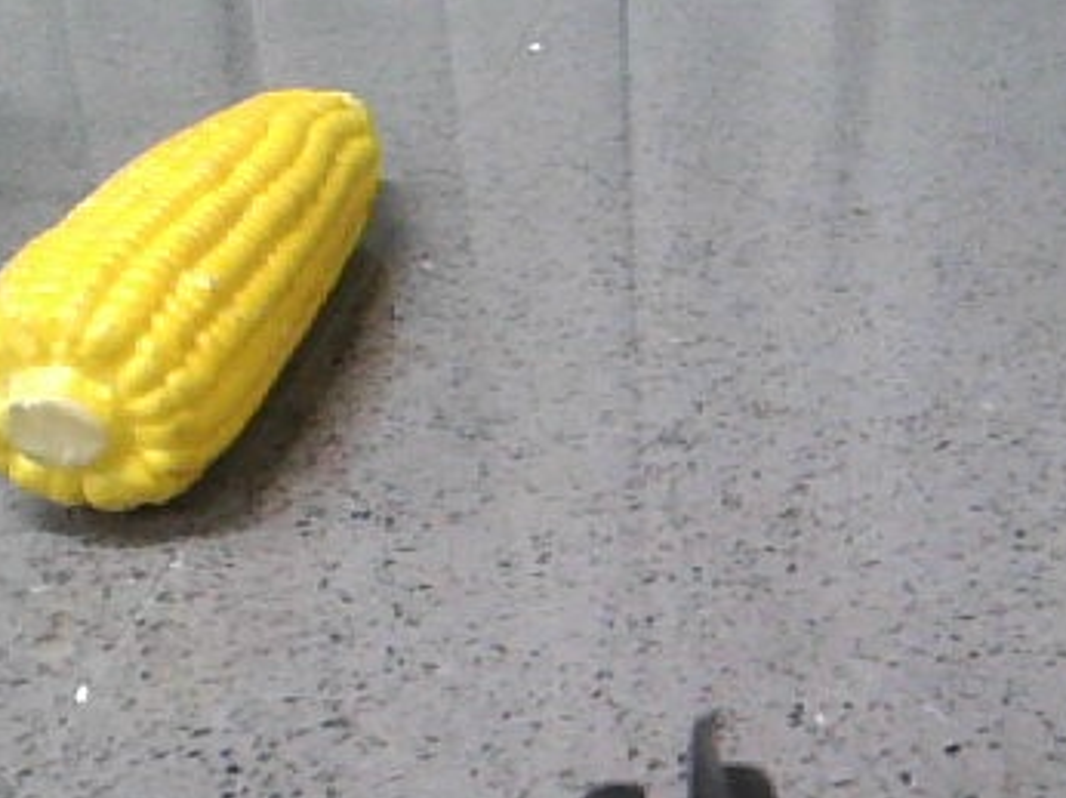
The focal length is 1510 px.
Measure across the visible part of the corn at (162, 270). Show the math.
Actual size ≈ 5.1 cm
Edges: (90, 198), (273, 381)
Apparent size = sqrt((273 - 90)^2 + (381 - 198)^2) = 259 px
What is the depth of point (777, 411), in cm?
31.9
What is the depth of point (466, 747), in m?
0.229
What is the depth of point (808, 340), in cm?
34.8
